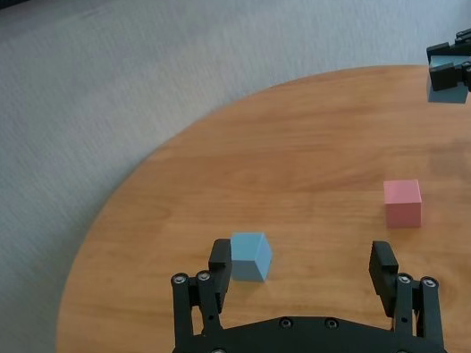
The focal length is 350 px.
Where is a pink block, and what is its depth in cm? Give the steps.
Pixel: (403, 203)
Edges: (402, 180), (402, 227)
Apparent span = 227 - 180 = 47 px
Physical span ≈ 4.2 cm
Distance from the camera = focal length * physical span / apparent span = 350 * 4.2 / 47 = 31.3 cm
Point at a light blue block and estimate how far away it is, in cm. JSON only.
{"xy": [251, 257], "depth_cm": 29.0}
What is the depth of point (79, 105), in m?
0.452
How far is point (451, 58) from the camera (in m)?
0.294
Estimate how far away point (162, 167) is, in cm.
49.8
